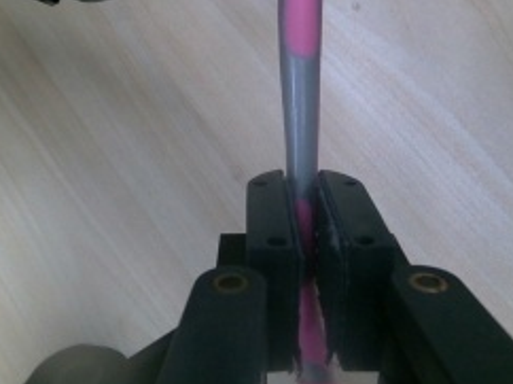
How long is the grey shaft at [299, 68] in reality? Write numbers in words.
twenty-seven millimetres

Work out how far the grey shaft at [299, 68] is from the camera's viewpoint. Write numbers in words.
eighty-three millimetres

